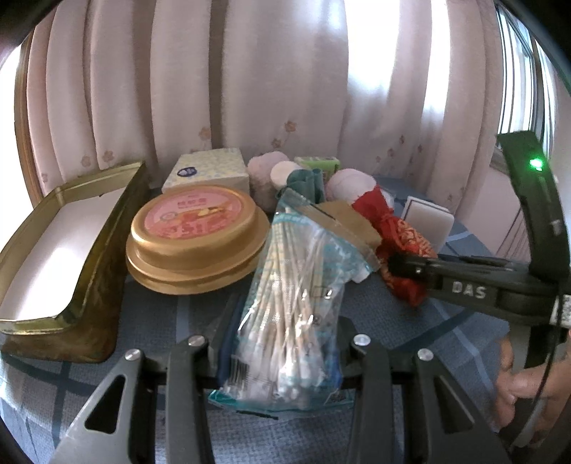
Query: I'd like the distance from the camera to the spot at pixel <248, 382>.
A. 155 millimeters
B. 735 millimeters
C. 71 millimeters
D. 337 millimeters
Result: C.
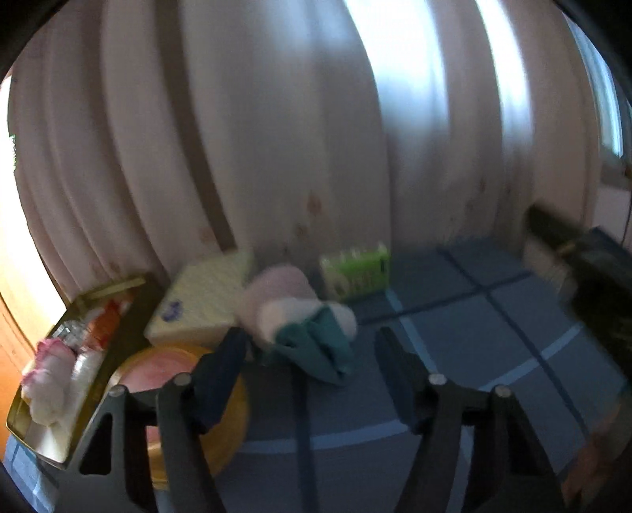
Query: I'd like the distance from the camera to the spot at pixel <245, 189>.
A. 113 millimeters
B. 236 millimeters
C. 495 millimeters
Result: B.
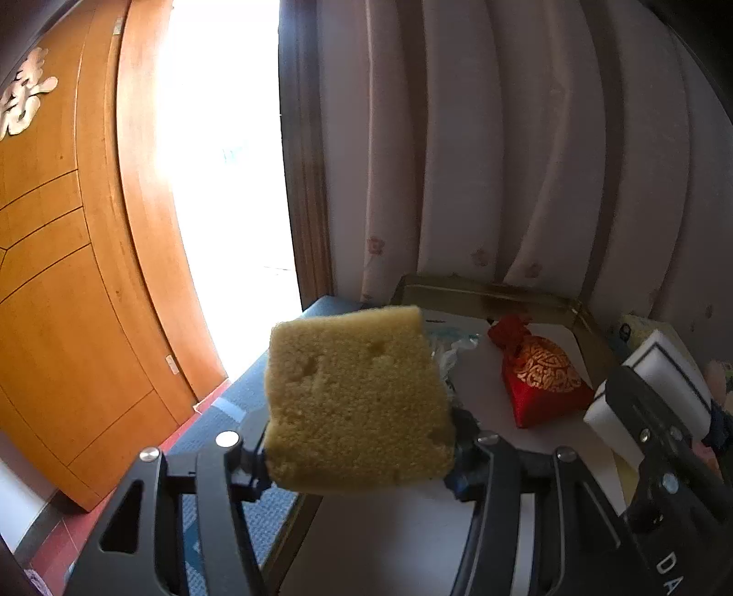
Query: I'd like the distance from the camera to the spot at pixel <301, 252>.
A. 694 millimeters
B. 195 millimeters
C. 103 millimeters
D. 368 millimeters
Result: D.
